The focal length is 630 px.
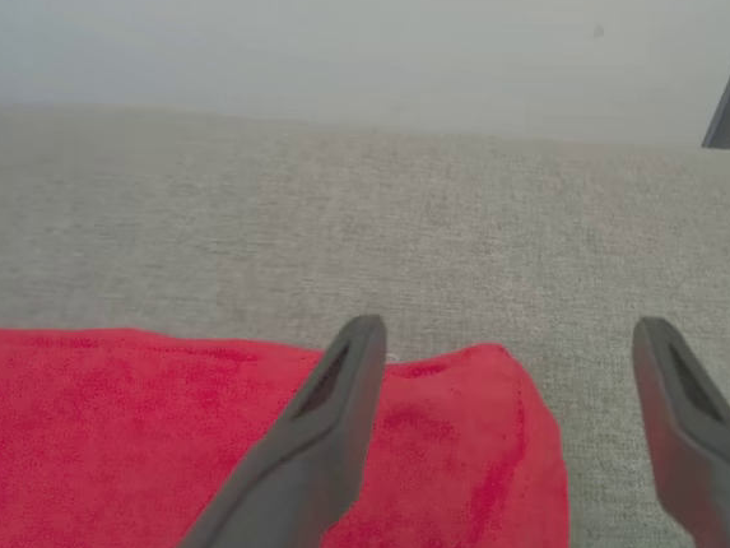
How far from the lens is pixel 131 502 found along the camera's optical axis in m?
0.180

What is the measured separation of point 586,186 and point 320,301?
12.2 centimetres

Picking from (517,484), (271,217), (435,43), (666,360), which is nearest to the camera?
(666,360)

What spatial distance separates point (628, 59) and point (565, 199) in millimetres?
221

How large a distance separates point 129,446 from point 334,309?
2.72 inches

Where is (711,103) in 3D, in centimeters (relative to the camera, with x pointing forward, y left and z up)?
(42.3, -25.6, 12.6)

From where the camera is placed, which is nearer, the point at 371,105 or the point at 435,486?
the point at 435,486

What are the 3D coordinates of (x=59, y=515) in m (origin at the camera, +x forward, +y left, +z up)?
(0.180, 0.075, -0.060)

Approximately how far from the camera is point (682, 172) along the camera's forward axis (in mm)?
259

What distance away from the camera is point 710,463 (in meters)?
0.071

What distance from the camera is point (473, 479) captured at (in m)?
0.168

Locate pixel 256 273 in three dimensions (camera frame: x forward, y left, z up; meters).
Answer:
(0.232, 0.036, 0.001)

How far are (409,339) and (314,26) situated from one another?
0.967ft

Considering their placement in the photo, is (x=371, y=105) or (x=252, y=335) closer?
(x=252, y=335)

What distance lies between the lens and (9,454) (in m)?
0.192

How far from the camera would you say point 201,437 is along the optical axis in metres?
0.189

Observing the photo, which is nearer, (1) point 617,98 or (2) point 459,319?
(2) point 459,319

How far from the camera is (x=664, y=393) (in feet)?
0.272

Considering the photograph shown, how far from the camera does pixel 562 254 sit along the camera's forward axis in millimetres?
229

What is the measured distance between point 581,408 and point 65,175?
0.218 metres

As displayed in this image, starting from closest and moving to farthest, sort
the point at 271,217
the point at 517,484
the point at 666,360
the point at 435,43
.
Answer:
the point at 666,360 < the point at 517,484 < the point at 271,217 < the point at 435,43

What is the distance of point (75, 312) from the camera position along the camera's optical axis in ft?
0.745

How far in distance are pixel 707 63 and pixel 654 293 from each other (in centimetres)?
27.7
